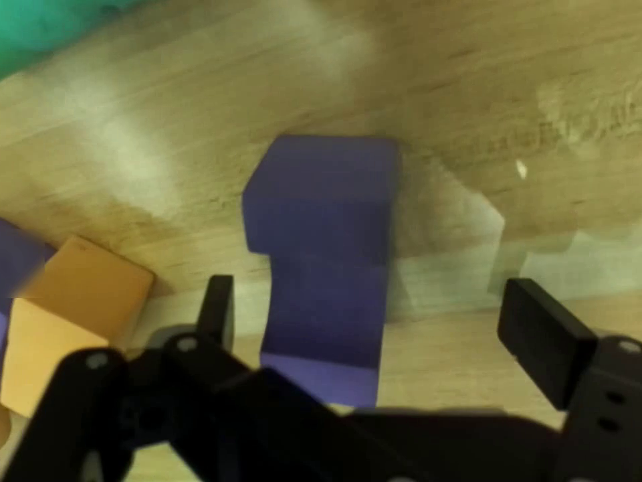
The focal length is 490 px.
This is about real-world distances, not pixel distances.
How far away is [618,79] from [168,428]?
0.463 feet

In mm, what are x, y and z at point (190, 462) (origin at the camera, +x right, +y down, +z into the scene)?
(-29, 49, 107)

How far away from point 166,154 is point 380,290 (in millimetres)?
85

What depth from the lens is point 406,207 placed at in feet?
0.533

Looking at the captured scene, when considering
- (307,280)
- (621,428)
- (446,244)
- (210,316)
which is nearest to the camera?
(621,428)

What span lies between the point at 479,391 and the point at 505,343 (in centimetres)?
5.1

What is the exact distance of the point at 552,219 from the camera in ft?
0.514

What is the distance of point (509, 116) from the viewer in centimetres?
14.1

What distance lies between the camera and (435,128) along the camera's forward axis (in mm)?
146

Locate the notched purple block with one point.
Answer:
(329, 268)

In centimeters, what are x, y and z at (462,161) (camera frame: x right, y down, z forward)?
(4.2, -2.4, 15.1)

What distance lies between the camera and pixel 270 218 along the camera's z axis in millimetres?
126

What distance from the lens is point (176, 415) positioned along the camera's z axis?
111 millimetres

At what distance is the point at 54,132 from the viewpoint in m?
0.168

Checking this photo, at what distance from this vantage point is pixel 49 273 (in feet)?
0.572

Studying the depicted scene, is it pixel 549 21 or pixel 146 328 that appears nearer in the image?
pixel 549 21

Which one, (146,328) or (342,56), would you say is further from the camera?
(146,328)

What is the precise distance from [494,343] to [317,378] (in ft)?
0.255
